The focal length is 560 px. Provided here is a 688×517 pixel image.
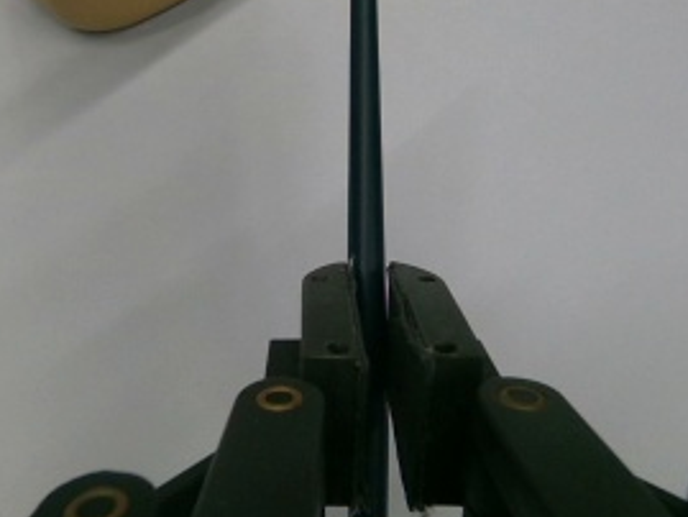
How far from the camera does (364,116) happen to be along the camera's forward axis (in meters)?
0.10

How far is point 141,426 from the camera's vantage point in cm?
14.2

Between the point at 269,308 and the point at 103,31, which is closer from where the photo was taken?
the point at 269,308

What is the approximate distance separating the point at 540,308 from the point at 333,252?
6.0 centimetres

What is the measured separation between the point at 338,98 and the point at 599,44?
3.46 inches

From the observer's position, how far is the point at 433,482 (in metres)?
0.08

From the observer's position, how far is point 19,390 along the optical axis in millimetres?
144

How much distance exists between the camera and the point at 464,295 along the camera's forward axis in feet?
0.52

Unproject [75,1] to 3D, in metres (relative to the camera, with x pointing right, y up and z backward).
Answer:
(-0.081, 0.078, -0.165)

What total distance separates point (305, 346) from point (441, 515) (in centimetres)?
8.4

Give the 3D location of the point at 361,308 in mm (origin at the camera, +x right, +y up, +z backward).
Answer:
(3, -8, -94)

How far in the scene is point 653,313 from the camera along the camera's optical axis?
157mm

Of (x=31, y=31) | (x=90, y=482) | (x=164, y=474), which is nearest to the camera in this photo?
(x=90, y=482)

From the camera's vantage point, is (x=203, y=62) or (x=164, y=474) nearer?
(x=164, y=474)

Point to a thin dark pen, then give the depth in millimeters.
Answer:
[364, 136], 95 millimeters

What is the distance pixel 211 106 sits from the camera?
0.577 feet

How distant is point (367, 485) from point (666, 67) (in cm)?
17.1

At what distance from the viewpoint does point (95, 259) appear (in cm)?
15.7
